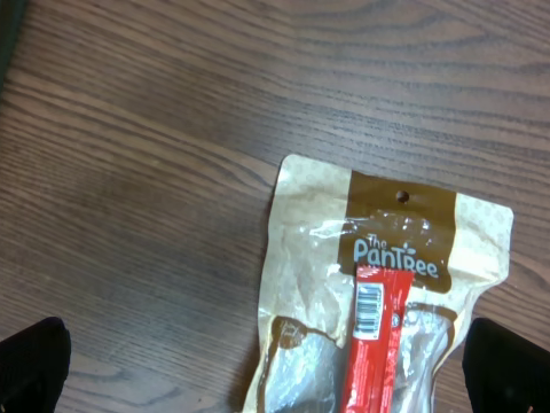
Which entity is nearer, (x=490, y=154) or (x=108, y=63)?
(x=108, y=63)

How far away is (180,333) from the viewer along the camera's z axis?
0.799 ft

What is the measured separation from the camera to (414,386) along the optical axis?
0.24 m

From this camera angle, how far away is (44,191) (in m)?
0.23

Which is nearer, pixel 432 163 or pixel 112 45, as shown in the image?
pixel 112 45

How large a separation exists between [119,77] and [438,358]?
26.5cm

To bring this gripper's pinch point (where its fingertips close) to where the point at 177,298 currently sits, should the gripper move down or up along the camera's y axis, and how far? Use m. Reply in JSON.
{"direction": "down", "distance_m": 0.026}

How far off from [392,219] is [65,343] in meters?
0.19

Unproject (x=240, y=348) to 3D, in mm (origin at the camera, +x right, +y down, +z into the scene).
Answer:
(-24, 95, 248)

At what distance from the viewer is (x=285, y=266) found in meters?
0.23

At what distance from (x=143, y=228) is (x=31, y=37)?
132 mm

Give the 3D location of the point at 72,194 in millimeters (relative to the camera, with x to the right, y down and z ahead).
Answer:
(-127, -8, 227)

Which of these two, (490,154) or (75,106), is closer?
(75,106)

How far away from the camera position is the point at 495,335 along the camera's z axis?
83 mm

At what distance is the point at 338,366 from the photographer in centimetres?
23.0

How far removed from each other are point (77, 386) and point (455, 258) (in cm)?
26.0

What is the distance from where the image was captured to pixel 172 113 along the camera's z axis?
225 millimetres

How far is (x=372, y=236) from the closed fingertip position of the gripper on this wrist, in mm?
144

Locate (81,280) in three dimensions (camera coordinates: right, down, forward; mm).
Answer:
(-125, 48, 235)

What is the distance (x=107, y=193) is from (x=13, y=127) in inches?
2.70

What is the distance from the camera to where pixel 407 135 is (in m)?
0.24

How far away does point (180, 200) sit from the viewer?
9.14 inches

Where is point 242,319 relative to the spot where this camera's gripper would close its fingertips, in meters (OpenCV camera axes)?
(-0.017, 0.041, 0.150)

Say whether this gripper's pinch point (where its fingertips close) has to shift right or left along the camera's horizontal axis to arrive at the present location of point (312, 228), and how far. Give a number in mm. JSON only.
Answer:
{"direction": "right", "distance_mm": 26}

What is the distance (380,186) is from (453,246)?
5.7 cm
